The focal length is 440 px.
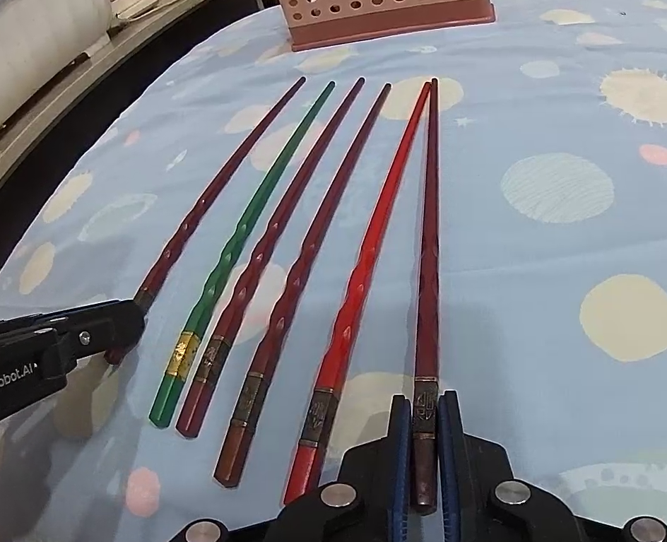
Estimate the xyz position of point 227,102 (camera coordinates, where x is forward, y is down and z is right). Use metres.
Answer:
(0.334, -0.137, -0.092)

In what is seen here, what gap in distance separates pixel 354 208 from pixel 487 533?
15.4 centimetres

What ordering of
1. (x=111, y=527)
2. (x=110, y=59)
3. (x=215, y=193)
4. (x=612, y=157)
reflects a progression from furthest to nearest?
(x=110, y=59), (x=215, y=193), (x=612, y=157), (x=111, y=527)

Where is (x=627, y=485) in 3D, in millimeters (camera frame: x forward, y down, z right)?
(88, 58, 77)

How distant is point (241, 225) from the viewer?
20.9 centimetres

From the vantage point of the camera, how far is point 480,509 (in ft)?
0.209

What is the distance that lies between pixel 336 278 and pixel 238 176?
112 mm

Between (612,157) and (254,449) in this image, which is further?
(612,157)

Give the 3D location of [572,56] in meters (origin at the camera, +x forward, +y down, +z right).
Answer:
(0.234, -0.147, 0.149)

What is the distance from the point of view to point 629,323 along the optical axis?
0.117 m

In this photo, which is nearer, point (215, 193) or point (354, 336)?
point (354, 336)

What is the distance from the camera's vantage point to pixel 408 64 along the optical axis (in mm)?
277

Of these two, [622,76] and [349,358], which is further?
[622,76]

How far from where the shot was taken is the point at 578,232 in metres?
0.147

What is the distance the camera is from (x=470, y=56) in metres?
0.264

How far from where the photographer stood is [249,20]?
0.556 metres

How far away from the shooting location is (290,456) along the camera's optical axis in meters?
0.130

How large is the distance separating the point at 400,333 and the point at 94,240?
229mm

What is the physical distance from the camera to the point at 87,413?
0.173 meters

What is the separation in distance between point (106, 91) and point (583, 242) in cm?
84.3

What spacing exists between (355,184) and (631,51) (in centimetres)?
22.2

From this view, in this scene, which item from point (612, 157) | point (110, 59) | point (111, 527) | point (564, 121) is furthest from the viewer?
point (110, 59)
